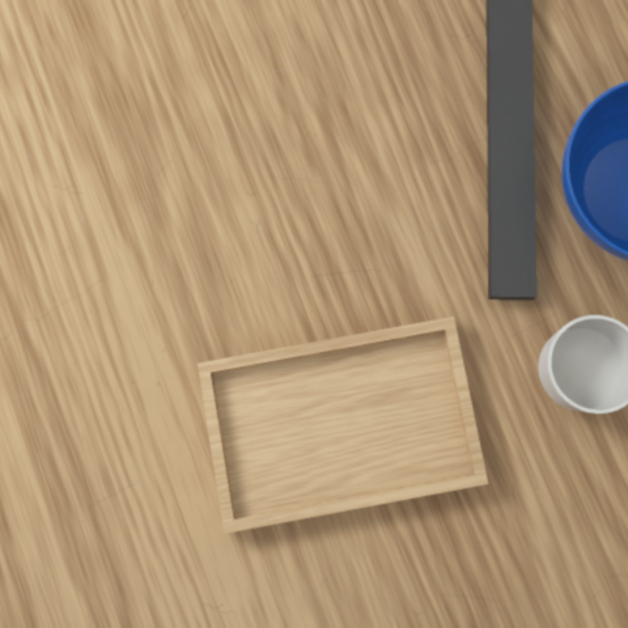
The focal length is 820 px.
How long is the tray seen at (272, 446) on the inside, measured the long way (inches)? 4.9
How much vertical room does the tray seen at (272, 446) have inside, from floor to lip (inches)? 0.3
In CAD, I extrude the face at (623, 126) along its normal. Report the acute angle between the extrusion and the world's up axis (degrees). 46
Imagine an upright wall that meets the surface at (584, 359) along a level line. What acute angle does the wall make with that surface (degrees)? 90
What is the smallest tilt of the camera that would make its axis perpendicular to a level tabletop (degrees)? 9
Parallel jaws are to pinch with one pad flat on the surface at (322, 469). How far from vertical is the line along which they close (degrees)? 0
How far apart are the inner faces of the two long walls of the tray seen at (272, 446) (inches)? 3.0
